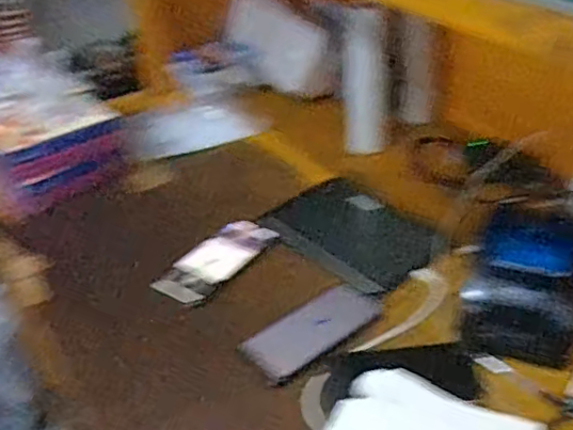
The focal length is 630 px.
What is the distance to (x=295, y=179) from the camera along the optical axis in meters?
1.111

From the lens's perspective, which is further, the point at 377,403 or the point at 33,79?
the point at 33,79

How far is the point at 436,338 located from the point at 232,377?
238 mm

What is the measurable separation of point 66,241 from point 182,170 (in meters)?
0.217

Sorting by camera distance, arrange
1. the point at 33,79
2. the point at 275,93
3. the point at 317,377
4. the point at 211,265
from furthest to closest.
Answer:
the point at 275,93 > the point at 33,79 > the point at 211,265 > the point at 317,377

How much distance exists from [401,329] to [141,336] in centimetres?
31.7

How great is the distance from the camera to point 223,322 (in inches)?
30.68

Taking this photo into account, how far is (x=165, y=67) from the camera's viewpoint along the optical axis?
4.206 ft

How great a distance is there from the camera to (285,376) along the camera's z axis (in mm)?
698

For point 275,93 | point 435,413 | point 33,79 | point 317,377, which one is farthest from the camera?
point 275,93

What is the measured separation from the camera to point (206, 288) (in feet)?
2.722

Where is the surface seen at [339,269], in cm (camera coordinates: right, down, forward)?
(7.2, 7.2, 83.8)

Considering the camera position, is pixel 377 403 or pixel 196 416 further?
pixel 196 416

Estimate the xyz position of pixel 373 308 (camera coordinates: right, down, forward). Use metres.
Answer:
(0.108, 0.115, 0.772)

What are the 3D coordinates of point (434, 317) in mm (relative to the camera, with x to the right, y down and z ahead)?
(177, 122, 744)

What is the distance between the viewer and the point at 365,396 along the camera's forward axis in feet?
2.062

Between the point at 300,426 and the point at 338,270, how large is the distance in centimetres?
24.8

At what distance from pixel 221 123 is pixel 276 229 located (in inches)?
11.01

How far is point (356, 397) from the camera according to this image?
24.83 inches

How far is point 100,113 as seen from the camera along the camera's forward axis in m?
1.037

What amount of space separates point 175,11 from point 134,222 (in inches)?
18.09

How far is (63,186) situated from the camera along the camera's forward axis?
1022 mm

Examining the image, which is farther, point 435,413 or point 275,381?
point 275,381
